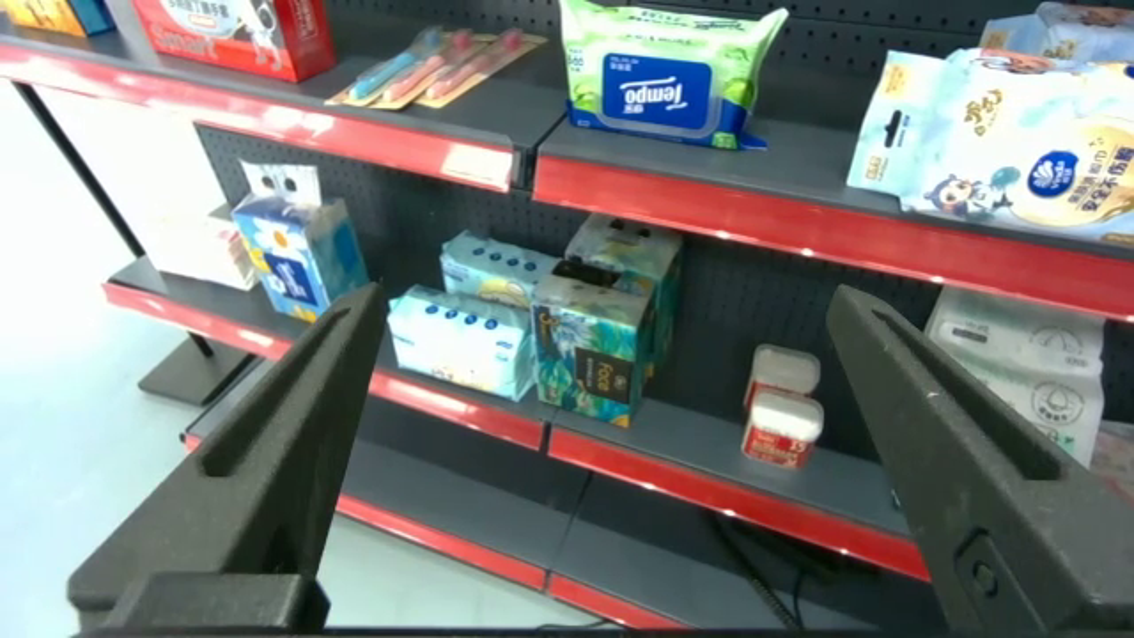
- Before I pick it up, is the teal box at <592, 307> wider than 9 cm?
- Yes
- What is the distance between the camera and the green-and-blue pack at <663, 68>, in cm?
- Maybe 49 cm.
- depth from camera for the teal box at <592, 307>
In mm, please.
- That's 665 mm.
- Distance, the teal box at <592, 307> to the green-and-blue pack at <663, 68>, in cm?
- Best guess: 27 cm.
